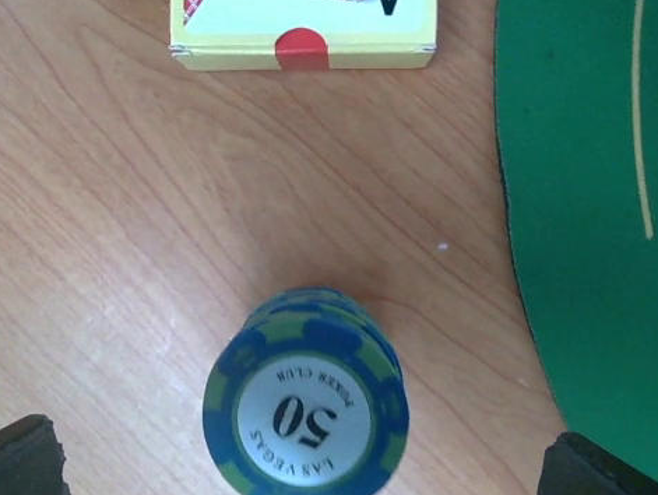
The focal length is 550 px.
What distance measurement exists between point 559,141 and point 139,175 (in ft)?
0.385

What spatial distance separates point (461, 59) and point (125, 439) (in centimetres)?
14.8

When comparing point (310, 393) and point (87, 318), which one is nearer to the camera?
point (310, 393)

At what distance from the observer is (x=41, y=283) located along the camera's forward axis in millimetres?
160

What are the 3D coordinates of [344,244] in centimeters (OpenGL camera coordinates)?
(0.4, 0.1, -15.6)

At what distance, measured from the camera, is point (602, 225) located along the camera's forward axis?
0.151 m

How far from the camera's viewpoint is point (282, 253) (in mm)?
157

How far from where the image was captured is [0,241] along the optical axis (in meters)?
0.160

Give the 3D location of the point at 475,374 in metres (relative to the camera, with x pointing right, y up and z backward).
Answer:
(0.042, -0.036, -0.157)

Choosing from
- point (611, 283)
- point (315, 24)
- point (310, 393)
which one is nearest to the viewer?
point (310, 393)

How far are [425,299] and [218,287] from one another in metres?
0.059

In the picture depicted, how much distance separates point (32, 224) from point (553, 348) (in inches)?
6.11

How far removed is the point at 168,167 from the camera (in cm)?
15.6

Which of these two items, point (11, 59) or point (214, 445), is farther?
point (11, 59)

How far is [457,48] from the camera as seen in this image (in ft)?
0.498

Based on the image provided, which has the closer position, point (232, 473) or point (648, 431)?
point (232, 473)

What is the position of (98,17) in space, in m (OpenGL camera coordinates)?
(-0.066, 0.066, -0.155)

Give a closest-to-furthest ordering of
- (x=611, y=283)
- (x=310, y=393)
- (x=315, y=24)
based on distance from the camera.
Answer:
(x=310, y=393), (x=315, y=24), (x=611, y=283)

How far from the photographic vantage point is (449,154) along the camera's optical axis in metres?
0.153

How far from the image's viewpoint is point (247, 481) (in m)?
0.105

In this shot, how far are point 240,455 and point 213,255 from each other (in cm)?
6.7

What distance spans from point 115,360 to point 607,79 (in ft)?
0.522

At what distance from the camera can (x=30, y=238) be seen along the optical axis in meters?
0.159
